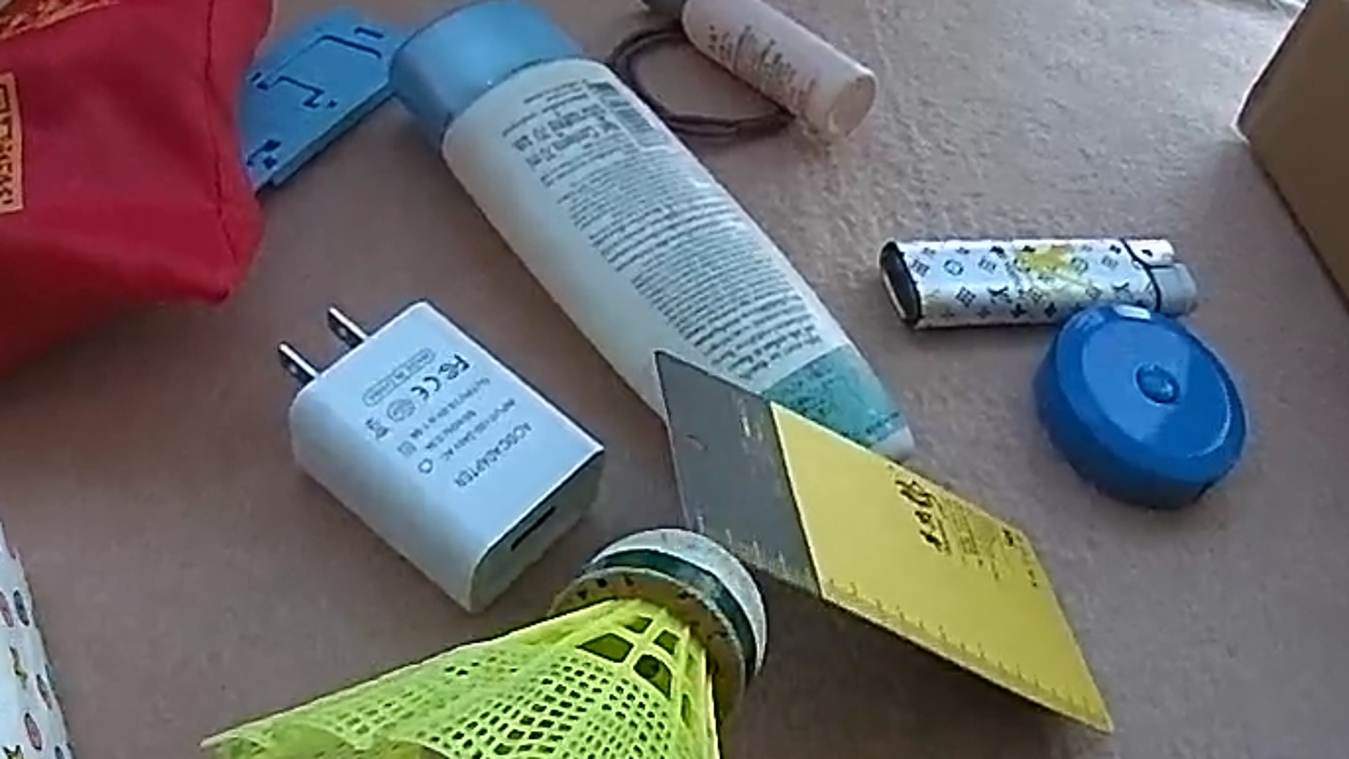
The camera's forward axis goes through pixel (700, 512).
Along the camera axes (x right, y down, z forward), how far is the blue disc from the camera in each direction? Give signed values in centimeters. [9.2, -3.0, 25.0]
